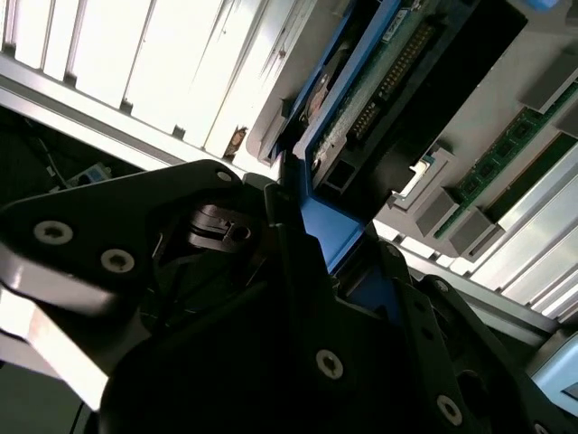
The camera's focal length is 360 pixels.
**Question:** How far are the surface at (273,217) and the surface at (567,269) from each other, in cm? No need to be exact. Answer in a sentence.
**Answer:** As the crow flies, the surface at (273,217) to the surface at (567,269) is 34 centimetres.

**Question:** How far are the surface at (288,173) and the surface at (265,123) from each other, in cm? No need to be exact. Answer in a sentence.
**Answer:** As the crow flies, the surface at (288,173) to the surface at (265,123) is 12 centimetres.

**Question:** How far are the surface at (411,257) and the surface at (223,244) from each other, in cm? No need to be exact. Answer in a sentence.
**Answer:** As the crow flies, the surface at (411,257) to the surface at (223,244) is 25 centimetres.

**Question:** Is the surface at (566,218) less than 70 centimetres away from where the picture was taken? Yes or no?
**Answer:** yes

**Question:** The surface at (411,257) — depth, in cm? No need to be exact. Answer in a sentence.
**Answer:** Along the camera's viewing axis, the surface at (411,257) is 32 centimetres out.

